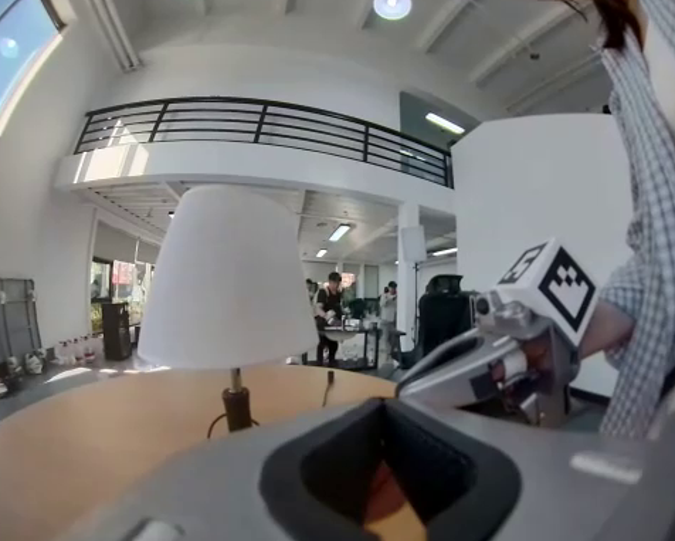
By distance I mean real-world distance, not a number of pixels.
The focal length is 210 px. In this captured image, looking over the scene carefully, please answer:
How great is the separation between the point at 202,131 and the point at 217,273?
11.060 ft

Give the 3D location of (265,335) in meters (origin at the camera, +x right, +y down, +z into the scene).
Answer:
(-0.057, 0.050, 0.162)

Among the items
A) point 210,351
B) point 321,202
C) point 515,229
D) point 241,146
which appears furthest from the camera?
point 321,202

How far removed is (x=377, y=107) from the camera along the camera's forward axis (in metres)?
2.983

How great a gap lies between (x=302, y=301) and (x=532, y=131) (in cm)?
299.2

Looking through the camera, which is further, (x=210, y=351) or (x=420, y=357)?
(x=420, y=357)

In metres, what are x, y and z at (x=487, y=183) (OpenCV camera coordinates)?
(1.857, -1.169, 2.261)

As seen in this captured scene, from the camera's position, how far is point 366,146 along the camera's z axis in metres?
2.846

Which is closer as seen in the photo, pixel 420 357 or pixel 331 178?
pixel 420 357

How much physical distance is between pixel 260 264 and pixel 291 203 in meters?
3.424

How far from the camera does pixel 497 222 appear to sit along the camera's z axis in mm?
2085

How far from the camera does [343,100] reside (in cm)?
284.7

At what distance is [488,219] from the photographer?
221.2 cm

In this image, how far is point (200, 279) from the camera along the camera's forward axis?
0.162m

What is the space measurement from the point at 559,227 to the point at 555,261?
7.315ft

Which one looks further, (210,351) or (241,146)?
(241,146)

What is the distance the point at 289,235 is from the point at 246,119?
3.301 meters

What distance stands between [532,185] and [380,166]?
6.105 ft

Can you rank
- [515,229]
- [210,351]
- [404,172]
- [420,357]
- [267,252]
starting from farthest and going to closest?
[404,172]
[515,229]
[420,357]
[267,252]
[210,351]

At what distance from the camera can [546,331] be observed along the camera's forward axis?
10.6 centimetres

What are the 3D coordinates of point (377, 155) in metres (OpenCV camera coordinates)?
(0.533, -1.658, 2.871)

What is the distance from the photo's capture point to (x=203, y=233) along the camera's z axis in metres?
0.173

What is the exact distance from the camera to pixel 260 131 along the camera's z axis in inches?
101.00
